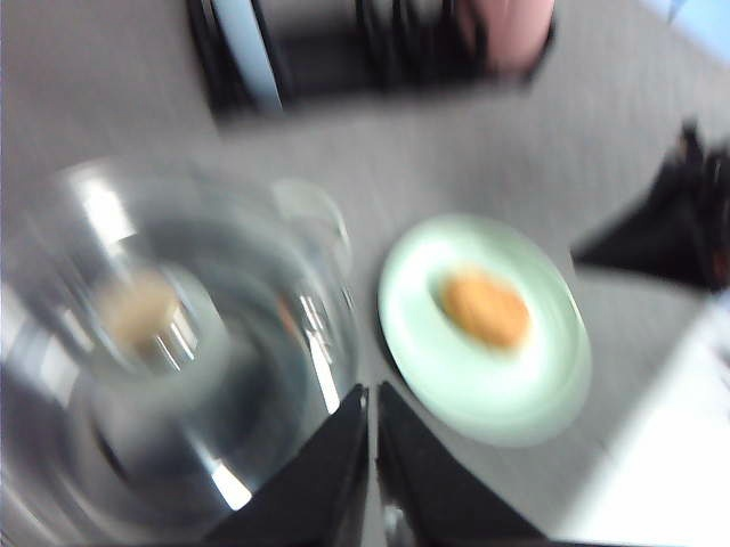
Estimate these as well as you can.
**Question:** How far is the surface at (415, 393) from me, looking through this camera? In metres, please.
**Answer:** 0.474 metres

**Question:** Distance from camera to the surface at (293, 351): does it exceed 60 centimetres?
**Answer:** no

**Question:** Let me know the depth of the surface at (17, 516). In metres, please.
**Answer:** 0.275 metres

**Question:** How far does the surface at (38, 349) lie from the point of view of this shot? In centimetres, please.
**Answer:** 35.1 centimetres

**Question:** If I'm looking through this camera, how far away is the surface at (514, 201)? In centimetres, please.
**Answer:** 60.8 centimetres

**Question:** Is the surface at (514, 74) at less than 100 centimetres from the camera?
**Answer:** yes

